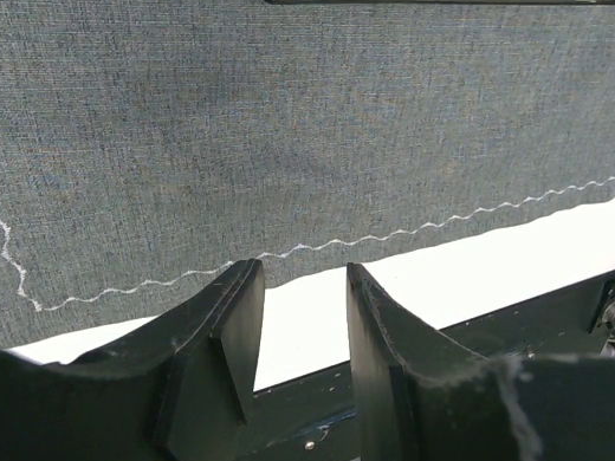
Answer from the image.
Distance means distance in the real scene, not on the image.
The distance of the point at (416, 428) from the point at (232, 2) is about 19cm.
The distance of the point at (90, 273) from the point at (312, 318) is about 14cm.
The distance of the point at (524, 27) from the point at (51, 175) is about 26cm.
The estimated depth of the point at (51, 175) from the camera is 20cm.
Relative to the camera, the point at (524, 27) sits at a depth of 26cm.
Compared with the point at (416, 428), the point at (90, 273) is farther from the lens by 18cm.
Relative to the camera, the point at (455, 162) sits at a depth of 29cm.
